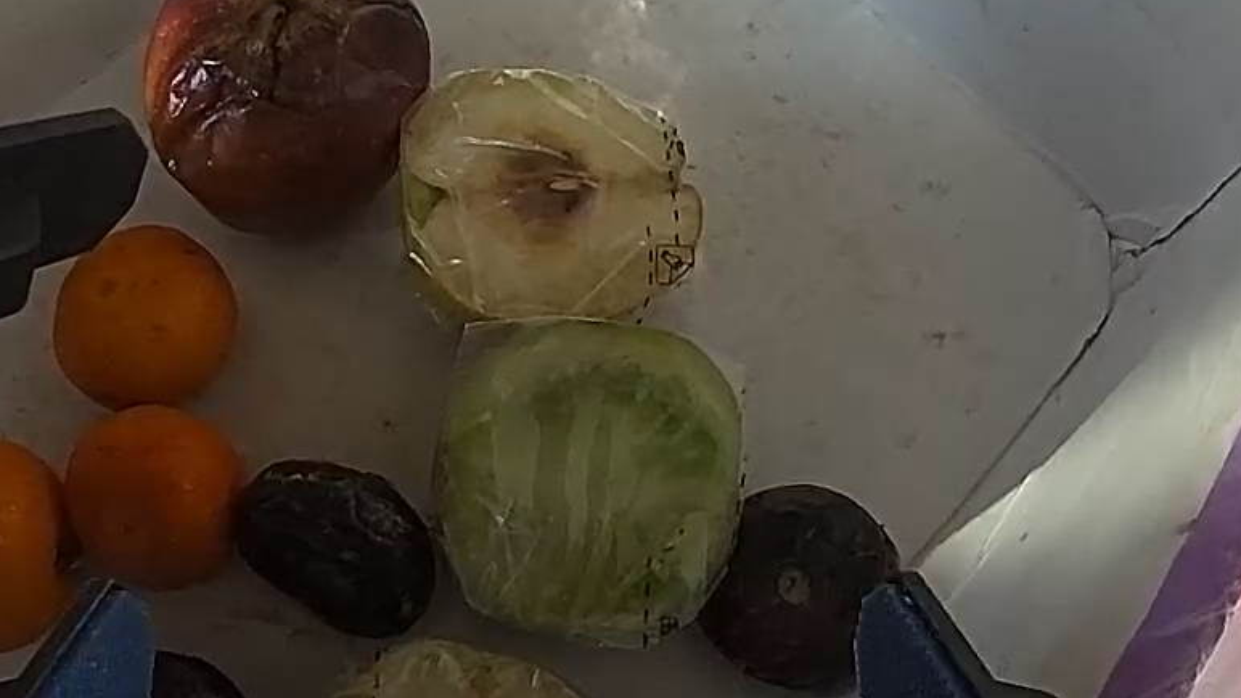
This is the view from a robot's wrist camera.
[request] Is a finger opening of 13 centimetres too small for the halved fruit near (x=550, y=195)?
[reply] No
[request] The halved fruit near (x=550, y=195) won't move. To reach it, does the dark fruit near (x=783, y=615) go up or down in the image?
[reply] Up
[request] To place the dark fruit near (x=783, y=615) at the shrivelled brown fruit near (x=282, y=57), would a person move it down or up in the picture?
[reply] Up
